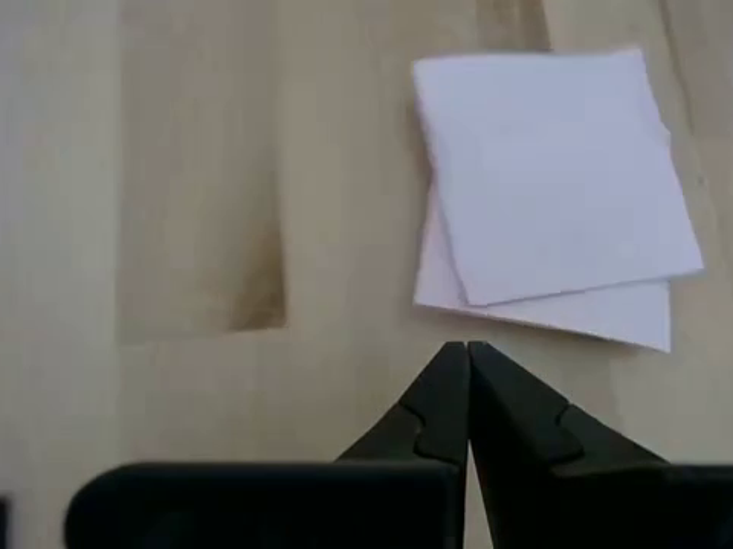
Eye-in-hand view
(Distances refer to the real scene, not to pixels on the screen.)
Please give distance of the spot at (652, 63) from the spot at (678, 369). Approximately 11.2 centimeters
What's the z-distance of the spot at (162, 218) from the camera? Approximately 15.9 centimeters
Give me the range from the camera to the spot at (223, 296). Approximately 15.5 centimeters
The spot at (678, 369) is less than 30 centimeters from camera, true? Yes
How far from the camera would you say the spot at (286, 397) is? Approximately 14.9 centimeters
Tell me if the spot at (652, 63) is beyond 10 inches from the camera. No
